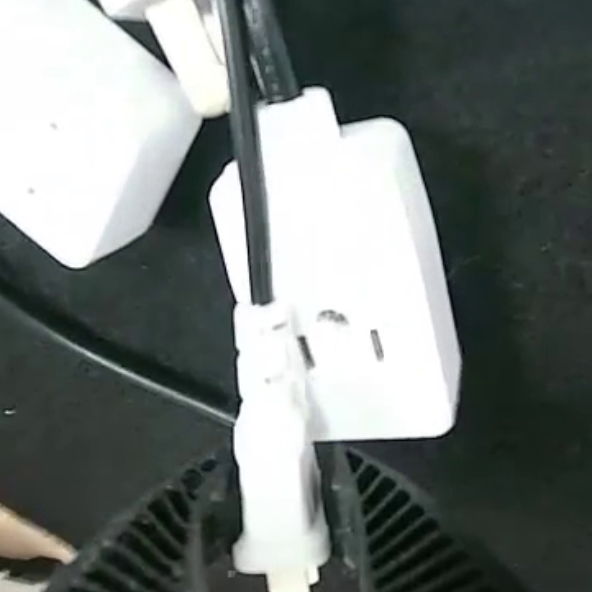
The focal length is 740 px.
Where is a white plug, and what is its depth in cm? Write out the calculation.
Location: (358, 266)
Endpoints: (322, 90), (389, 437)
Size in pixels = √((389 − 322)² + (437 − 90)²) = 353 px
Physical size ≈ 5.7 cm
Distance from the camera = focal length × physical size ÷ size in pixels = 740 × 5.7 ÷ 353 = 11.9 cm
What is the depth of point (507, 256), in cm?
12.2
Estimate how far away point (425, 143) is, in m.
0.115
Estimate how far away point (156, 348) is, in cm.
15.7
